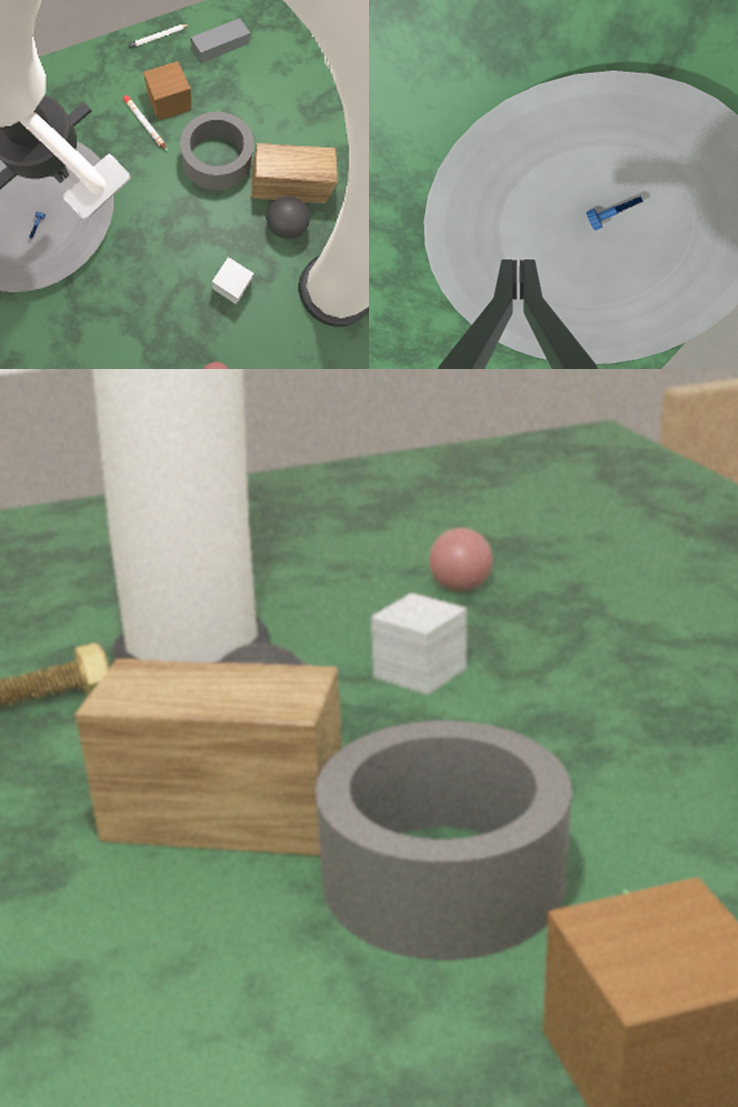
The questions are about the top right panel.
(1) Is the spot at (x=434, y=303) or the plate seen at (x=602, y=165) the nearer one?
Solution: The plate seen at (x=602, y=165) is closest.
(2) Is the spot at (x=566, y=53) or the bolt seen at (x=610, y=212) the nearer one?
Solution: The spot at (x=566, y=53) is closest.
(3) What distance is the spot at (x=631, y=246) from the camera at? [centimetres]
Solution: The camera is 29.9 centimetres from the spot at (x=631, y=246).
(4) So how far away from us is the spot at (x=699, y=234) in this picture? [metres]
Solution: I'd say 0.293 metres.
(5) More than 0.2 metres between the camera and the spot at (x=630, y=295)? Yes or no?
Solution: yes
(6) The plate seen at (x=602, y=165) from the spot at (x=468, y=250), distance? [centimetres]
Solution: My estimate is 11.3 centimetres.
